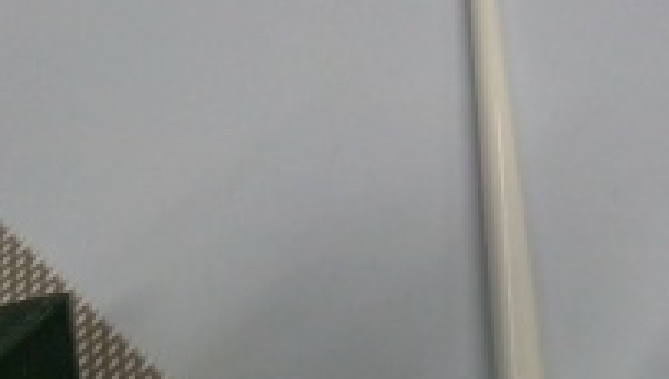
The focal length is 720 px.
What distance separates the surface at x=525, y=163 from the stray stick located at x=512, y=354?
41 millimeters
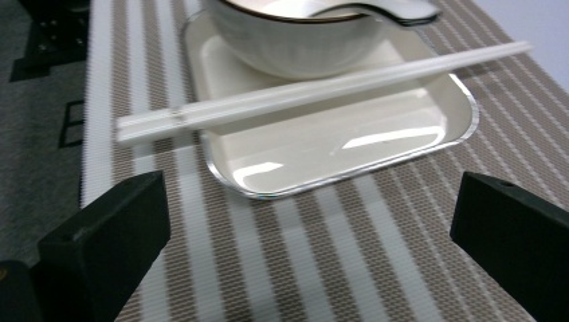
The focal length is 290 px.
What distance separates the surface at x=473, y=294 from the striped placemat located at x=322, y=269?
69 millimeters
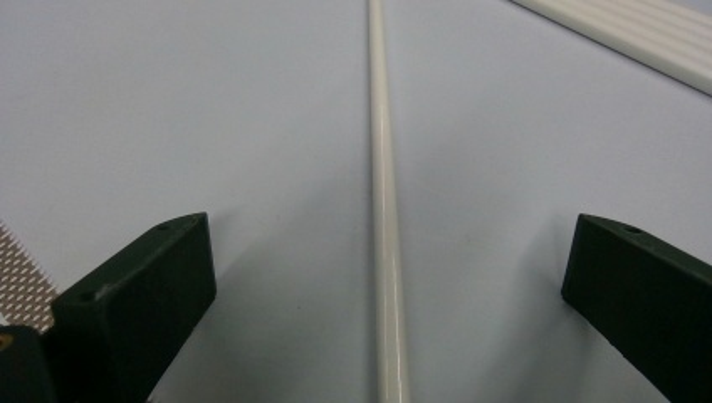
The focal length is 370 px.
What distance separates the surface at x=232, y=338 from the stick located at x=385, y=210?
54 millimeters
